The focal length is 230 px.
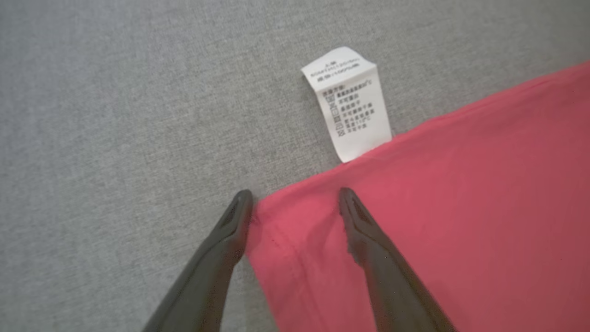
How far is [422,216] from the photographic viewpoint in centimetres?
10.1

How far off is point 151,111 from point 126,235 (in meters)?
0.059

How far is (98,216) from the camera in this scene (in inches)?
3.94

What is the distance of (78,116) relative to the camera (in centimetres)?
10.7

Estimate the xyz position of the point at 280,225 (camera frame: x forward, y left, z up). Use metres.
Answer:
(0.099, 0.006, -0.022)

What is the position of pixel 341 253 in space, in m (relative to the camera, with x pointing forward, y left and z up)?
(0.098, -0.020, -0.034)

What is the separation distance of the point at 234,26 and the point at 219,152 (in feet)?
0.226

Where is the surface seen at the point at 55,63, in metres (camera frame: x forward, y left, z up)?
(0.112, 0.128, 0.060)

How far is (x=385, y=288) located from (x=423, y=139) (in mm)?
76

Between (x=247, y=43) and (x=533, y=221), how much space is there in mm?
165

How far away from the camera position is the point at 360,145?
105 mm

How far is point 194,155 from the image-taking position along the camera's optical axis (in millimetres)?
105

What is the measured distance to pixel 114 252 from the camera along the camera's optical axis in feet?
0.321

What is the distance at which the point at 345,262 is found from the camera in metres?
0.097

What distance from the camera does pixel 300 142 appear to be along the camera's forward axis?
0.350 feet

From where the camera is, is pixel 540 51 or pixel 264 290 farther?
pixel 540 51

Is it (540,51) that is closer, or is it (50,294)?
(50,294)

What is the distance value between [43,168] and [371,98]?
0.159 m

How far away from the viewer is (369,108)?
3.94 inches
